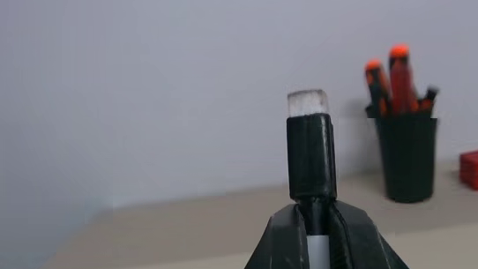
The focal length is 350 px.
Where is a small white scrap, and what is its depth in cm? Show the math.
Position in the image: (304, 102)
Edges: (288, 104), (327, 100)
Span in pixels = √((327 − 288)² + (104 − 100)²) = 39 px
Actual span ≈ 1.3 cm
Depth = focal length × actual span / span in pixels = 350 × 1.3 / 39 = 11.7 cm
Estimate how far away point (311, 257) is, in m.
0.092
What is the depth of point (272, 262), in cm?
7.0
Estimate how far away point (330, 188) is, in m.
0.102
